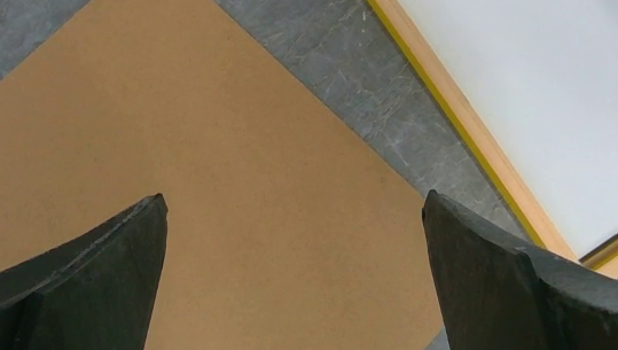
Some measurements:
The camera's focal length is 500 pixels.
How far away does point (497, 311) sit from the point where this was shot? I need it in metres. 0.098
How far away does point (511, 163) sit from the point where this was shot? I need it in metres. 0.410
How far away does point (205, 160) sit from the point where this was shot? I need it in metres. 0.412
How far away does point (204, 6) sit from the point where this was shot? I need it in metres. 0.425
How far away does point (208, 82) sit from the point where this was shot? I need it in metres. 0.418
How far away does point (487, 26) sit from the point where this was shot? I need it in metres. 0.418
